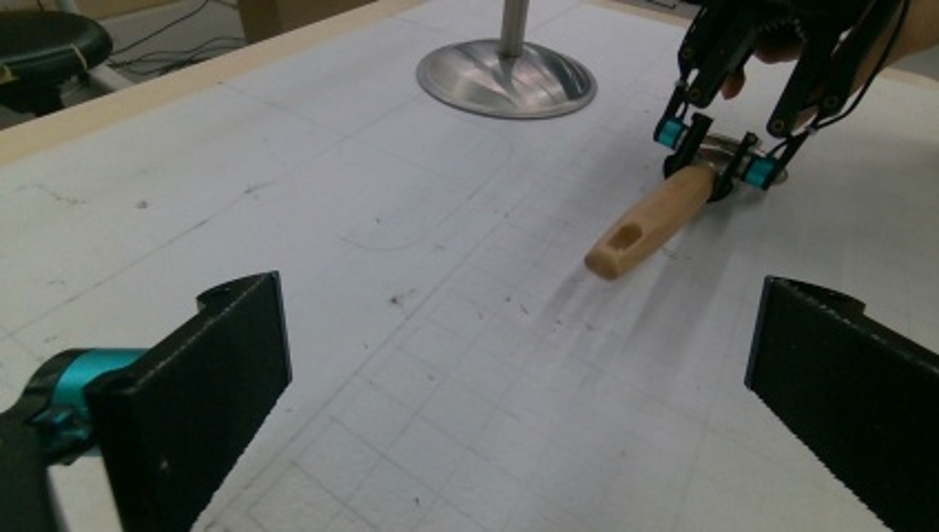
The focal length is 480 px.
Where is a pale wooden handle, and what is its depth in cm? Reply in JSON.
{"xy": [656, 216], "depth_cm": 23.2}
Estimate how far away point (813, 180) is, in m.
0.321
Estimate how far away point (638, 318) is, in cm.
22.4
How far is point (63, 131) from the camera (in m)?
0.305
